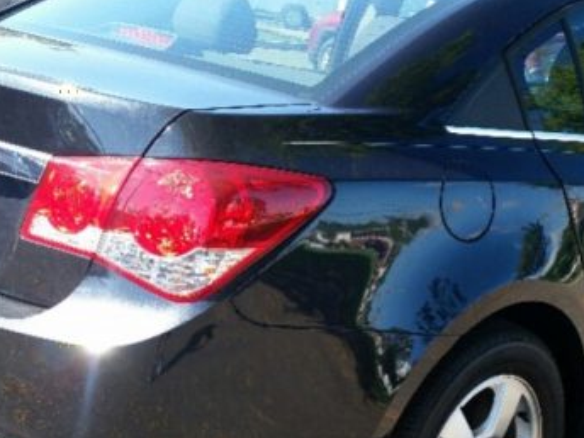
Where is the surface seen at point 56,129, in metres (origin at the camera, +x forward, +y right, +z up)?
(2.57, -0.49, 0.19)

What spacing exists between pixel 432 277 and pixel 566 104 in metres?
0.81

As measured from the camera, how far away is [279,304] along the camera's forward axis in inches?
98.3

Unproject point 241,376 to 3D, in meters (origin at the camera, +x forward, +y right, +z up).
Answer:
(2.49, -0.10, -0.33)

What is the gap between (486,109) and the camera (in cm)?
301

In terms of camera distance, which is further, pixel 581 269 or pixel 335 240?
pixel 581 269

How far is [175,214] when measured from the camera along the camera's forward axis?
96.0 inches

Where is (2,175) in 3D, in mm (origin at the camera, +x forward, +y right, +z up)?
(2653, -623, 92)

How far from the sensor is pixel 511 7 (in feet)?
10.5

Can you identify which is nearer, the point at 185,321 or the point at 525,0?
the point at 185,321

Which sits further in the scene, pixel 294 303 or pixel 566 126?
pixel 566 126

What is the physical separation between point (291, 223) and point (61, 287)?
19.5 inches

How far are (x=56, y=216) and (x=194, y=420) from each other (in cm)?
51

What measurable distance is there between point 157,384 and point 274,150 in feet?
1.78

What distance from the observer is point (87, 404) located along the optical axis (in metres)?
2.46

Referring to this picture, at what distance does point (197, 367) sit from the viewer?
2.44m

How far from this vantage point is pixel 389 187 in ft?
8.80

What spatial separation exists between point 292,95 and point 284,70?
0.18 meters

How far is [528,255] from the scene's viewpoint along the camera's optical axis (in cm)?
295

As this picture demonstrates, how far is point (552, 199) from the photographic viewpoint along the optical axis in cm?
305

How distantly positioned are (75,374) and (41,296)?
201 mm
